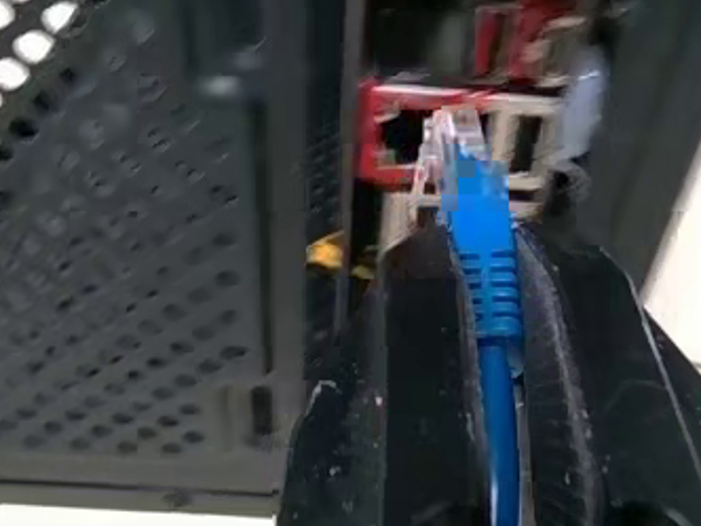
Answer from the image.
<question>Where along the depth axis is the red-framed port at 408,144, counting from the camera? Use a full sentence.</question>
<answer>From the viewpoint of this photo, the red-framed port at 408,144 is 14.0 centimeters away.</answer>
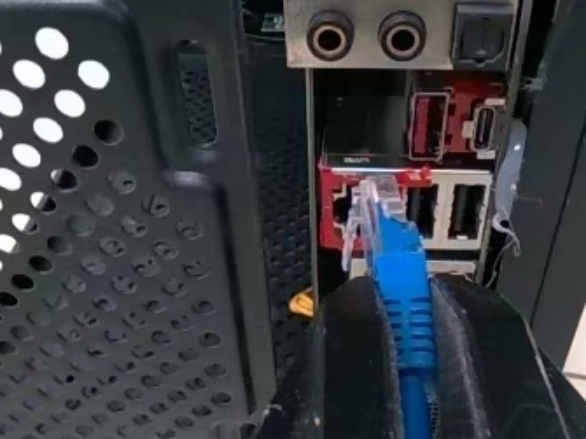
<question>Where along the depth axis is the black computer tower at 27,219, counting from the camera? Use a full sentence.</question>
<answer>From the viewpoint of this photo, the black computer tower at 27,219 is 13.3 centimeters away.</answer>
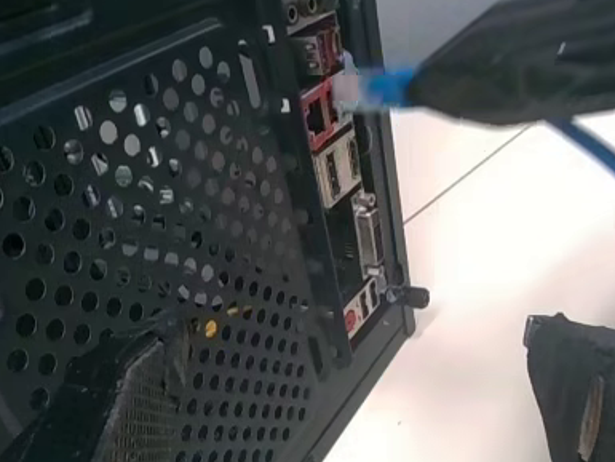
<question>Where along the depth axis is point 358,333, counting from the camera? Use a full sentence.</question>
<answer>From the viewpoint of this photo, point 358,333 is 25.5 centimeters away.</answer>
